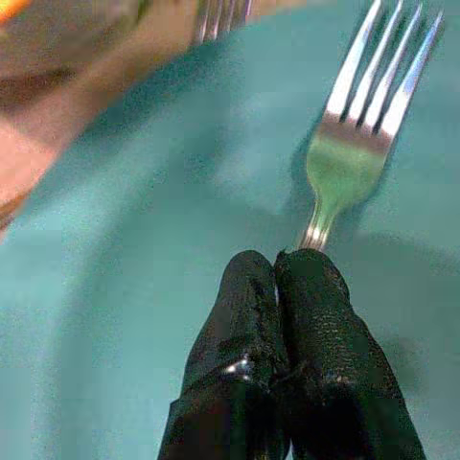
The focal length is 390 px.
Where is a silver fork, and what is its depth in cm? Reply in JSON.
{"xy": [356, 129], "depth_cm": 11.5}
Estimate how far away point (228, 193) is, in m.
0.13
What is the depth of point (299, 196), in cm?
12.4
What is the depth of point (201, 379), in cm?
6.4
